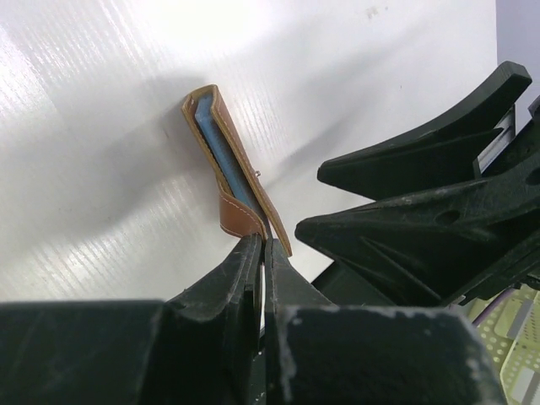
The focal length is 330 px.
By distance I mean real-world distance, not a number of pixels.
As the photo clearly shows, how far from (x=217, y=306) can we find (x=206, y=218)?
0.18 meters

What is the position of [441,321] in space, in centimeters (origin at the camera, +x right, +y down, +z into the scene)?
(1.7, 1.2, 3.3)

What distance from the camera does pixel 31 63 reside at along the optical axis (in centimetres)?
17.0

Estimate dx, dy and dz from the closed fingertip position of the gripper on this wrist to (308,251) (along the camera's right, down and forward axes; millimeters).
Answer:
(41, 29, 174)

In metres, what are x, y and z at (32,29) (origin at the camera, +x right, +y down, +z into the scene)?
(-0.123, -0.090, 0.168)

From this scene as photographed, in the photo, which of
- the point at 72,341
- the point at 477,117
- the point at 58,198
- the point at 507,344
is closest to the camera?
the point at 72,341

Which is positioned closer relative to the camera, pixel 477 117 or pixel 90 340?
pixel 90 340

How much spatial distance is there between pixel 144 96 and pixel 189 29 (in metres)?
0.05

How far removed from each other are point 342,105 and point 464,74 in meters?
0.26

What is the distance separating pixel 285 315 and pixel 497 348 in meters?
0.70

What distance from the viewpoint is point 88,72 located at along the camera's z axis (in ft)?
0.61

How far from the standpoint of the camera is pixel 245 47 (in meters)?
0.24

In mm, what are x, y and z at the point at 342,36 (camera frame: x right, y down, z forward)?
(66, -154, 300)

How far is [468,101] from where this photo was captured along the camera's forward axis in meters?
0.17

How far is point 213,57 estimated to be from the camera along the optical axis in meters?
0.23

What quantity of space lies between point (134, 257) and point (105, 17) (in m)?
0.15

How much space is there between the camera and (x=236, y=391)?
0.08 metres

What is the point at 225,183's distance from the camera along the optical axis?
179 millimetres

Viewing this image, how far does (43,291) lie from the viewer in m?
0.19

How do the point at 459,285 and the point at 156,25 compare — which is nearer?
the point at 459,285

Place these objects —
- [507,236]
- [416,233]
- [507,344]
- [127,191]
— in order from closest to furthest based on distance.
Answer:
[507,236] < [416,233] < [127,191] < [507,344]

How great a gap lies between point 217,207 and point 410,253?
5.81 inches

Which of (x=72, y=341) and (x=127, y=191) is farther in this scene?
(x=127, y=191)

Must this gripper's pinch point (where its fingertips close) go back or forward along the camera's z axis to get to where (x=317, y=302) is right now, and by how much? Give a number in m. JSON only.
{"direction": "back", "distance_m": 0.073}

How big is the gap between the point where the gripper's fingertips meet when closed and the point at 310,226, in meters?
0.04

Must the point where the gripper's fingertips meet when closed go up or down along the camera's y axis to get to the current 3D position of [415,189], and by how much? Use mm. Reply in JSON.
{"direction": "up", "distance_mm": 25}

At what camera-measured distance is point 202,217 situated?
0.25 meters
